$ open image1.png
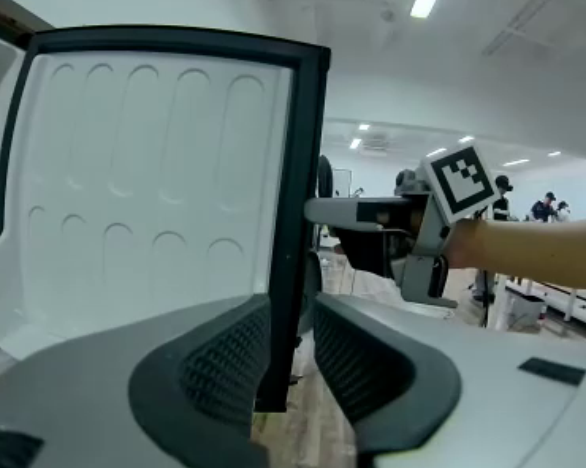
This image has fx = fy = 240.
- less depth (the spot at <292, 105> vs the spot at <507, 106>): The spot at <292, 105>
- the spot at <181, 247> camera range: 17.9 cm
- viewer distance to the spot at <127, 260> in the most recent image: 17.2 cm
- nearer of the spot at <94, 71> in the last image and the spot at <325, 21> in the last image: The spot at <94, 71> in the last image
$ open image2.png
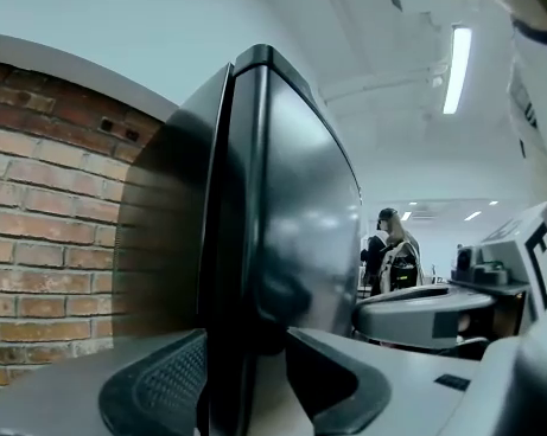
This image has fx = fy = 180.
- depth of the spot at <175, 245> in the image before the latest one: 17.7 cm
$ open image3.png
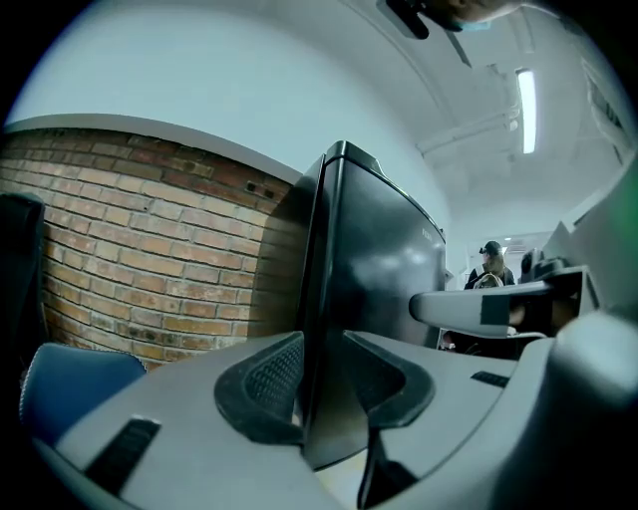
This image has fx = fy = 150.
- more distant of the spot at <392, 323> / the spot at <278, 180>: The spot at <278, 180>
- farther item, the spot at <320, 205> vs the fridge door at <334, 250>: The spot at <320, 205>
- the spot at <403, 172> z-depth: 104.9 cm
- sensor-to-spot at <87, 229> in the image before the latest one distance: 27.7 cm
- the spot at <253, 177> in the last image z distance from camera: 51.9 cm
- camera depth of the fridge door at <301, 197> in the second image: 13.8 cm
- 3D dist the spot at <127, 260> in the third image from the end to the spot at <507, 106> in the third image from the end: 399.7 cm
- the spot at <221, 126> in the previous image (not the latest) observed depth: 12.2 cm
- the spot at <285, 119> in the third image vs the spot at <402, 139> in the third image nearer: The spot at <285, 119> in the third image
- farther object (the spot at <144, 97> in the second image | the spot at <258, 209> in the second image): The spot at <144, 97> in the second image
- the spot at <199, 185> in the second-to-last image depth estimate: 11.7 cm
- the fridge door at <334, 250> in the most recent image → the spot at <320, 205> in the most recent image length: 5.3 cm
